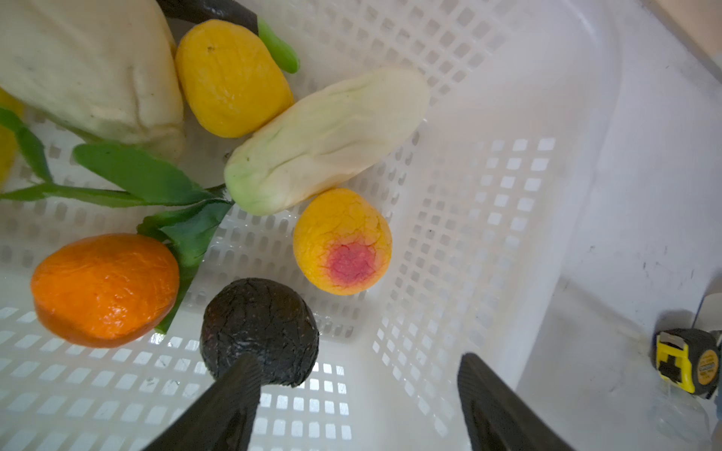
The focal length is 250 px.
To center the white perforated basket @ (x=468, y=234) on the tool axis, the gripper moves 2.8 inches to the right and 0.4 inches up.
Weighing the white cauliflower @ (x=89, y=70) against the green leaf @ (x=136, y=176), the one closer to the hand is the green leaf.
Relative to the end effector, the dark eggplant @ (x=260, y=332) falls on the left.
Centering the tool tip on the lemon @ (x=232, y=78) calls for a sideways translation of 2.4 inches to the left.
The lateral correction needed for the pale cucumber @ (x=324, y=140) is to the left.
The remaining forward travel before the fingers are even with the lemon @ (x=232, y=78) is 3.1 inches.
To be level with the pale cucumber @ (x=324, y=140), the gripper must still advance 3.3 inches.
Measured from the camera, the white perforated basket @ (x=468, y=234) is 6.3 inches away.
